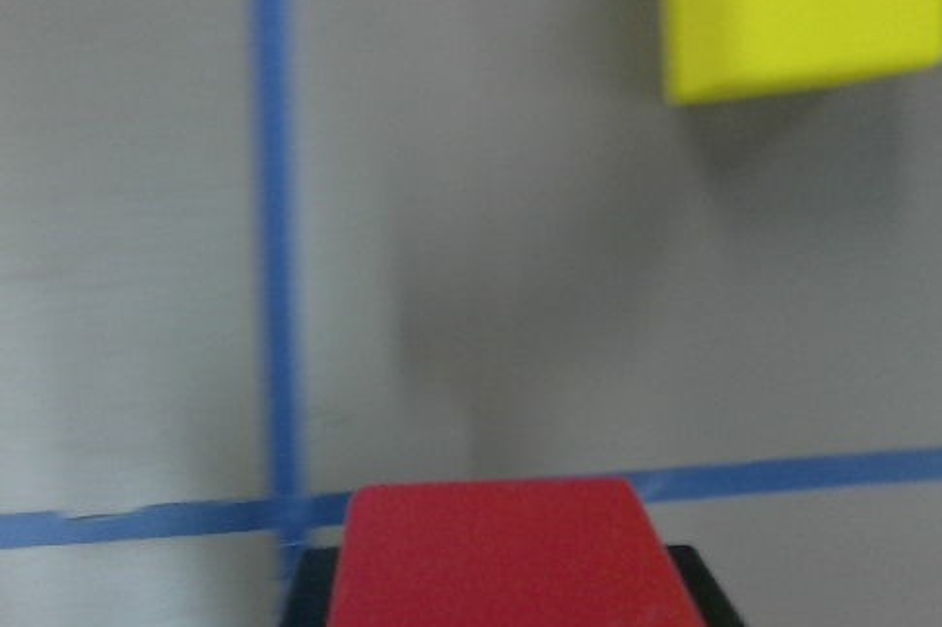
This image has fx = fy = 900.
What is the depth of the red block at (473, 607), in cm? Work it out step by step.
Real span: about 4.9 cm
Endpoints: (331, 607), (696, 607)
Apparent span = 696 - 331 = 365 px
Distance from the camera = focal length * real span / apparent span = 900 * 4.9 / 365 = 12.1 cm
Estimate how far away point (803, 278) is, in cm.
24.2
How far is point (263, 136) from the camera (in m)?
0.233
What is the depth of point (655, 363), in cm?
24.4
